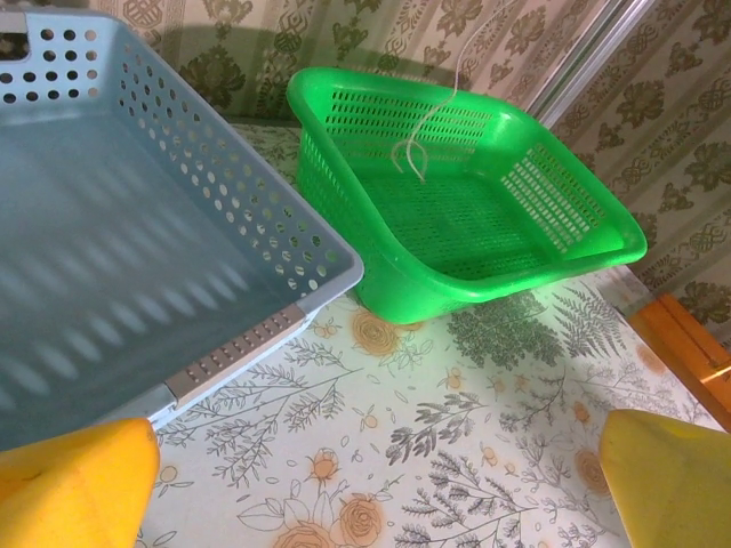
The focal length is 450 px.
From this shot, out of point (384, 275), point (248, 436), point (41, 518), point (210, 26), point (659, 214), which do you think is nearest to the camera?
point (41, 518)

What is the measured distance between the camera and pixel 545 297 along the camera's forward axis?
507 millimetres

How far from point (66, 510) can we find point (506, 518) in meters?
0.310

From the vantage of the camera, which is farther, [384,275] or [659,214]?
[659,214]

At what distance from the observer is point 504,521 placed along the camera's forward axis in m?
0.307

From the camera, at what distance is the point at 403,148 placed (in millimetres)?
523

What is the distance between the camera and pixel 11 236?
281 millimetres

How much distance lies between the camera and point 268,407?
0.288m

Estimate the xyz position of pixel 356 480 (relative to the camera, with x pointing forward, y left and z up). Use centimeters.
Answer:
(28.2, 0.8, -13.1)

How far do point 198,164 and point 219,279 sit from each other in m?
0.094

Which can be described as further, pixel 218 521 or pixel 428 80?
pixel 428 80

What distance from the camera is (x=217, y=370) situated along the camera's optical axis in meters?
0.200

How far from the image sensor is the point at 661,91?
64.8 centimetres

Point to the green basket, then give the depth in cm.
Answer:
(457,285), 29.1 cm

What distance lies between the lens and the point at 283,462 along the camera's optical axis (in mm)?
270

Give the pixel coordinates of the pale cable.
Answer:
[410, 153]

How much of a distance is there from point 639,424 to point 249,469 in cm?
23.1

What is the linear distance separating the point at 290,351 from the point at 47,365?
0.144 m

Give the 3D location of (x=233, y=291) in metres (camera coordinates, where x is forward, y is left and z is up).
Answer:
(0.328, 0.100, -0.012)
